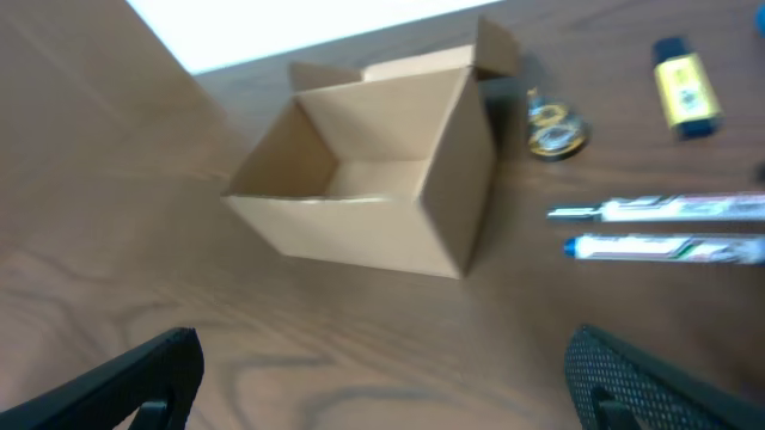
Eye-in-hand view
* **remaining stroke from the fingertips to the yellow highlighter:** 0.23 meters
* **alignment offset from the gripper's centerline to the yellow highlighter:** 0.24 meters to the right, 0.03 meters up
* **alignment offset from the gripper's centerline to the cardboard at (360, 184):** 0.02 meters to the left, 0.08 meters down
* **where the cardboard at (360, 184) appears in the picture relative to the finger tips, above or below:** above
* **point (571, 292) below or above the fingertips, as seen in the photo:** above
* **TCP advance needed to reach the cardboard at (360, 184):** 0.32 meters
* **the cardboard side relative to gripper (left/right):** left
